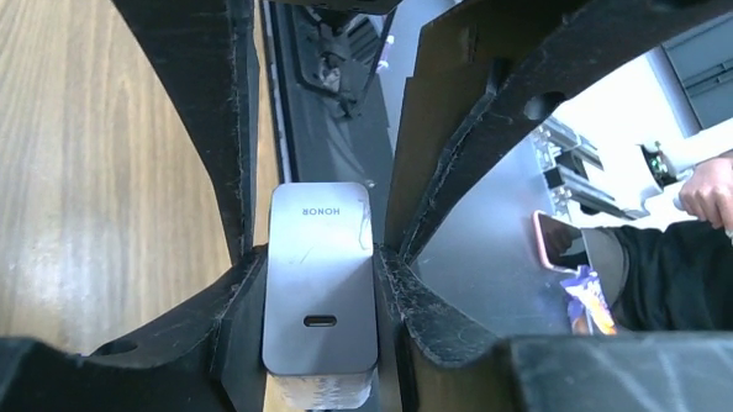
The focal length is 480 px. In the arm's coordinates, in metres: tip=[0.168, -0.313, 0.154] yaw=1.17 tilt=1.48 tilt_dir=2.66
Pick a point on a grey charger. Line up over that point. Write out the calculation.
Grey charger: pixel (320, 246)
Spot straight below the gripper: (322, 249)
Offset right in the image ≈ -0.009 m
Offset up in the image ≈ -0.006 m
Image right, in the arm's axes = (cos(yaw), sin(yaw)) = (cos(1.17), sin(1.17)) = (0.390, 0.921)
Image up, in the arm's axes = (-sin(yaw), cos(yaw)) = (-0.921, 0.390)
Move = offset right × image right + offset up × image up = -0.009 × (0.390, 0.921) + (-0.006) × (-0.921, 0.390) = (0.002, -0.011) m
Target = tip + move = (0.168, -0.313) + (0.002, -0.011) = (0.170, -0.324) m
Length of the move = √(0.002² + (-0.011)²) = 0.011 m
Lined up before the move (within 0.02 m)? 0.011 < 0.02, so yes
